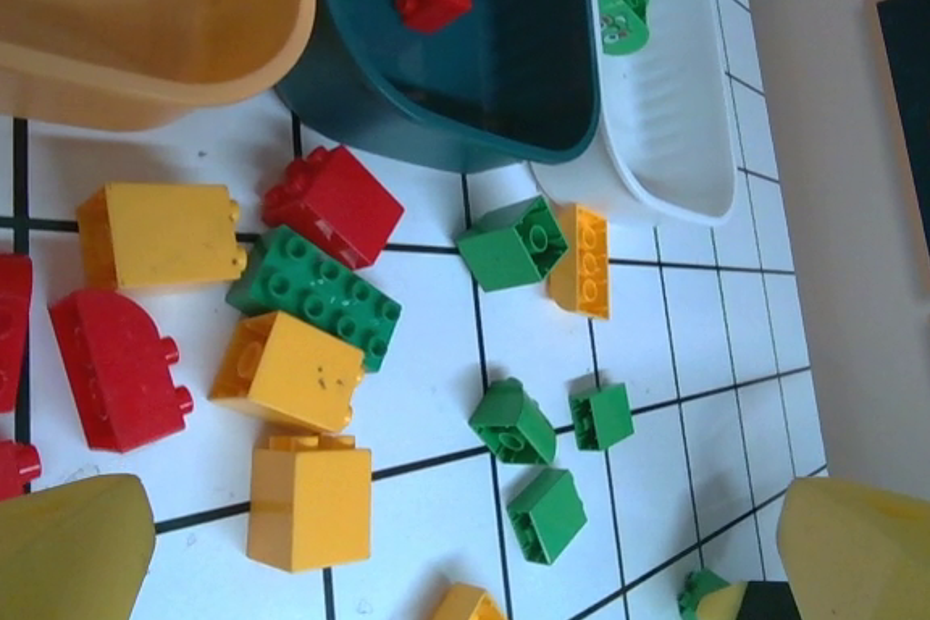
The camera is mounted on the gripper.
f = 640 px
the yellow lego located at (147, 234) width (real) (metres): 0.03
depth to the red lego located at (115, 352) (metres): 0.18
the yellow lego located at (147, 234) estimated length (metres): 0.05
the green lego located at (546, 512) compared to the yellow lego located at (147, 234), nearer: yellow lego
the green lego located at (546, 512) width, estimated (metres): 0.04
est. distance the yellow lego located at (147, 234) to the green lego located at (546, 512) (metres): 0.23
